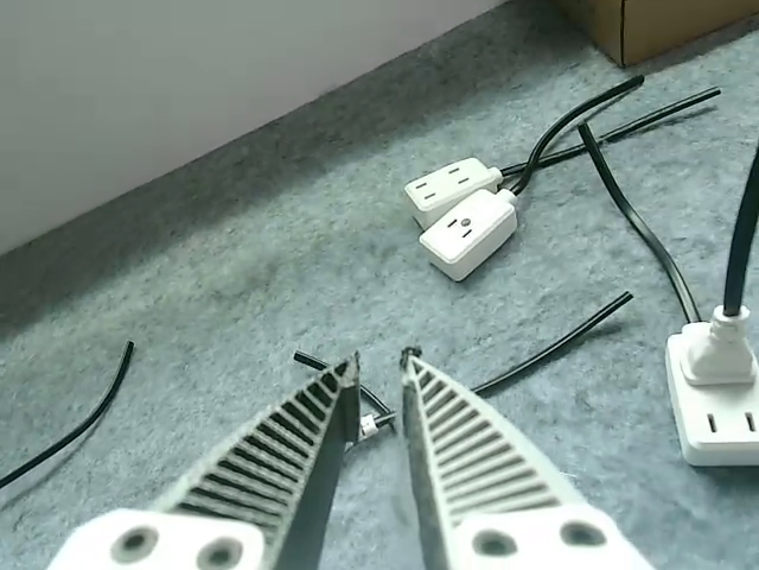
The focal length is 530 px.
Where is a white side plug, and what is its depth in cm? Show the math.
Pixel: (478, 226)
Edge pixels: (433, 264), (512, 196)
Size in the image = √((512 - 433)² + (264 - 196)²) = 104 px
True size ≈ 5.7 cm
Distance from the camera = focal length × true size / size in the image = 530 × 5.7 / 104 = 29.0 cm
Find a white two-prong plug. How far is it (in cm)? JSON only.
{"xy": [713, 373], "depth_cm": 19.3}
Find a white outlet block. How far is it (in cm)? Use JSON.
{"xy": [718, 415], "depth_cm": 19.2}
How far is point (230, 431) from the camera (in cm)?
28.4
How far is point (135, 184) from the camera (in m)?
0.473
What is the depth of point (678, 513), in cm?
19.4
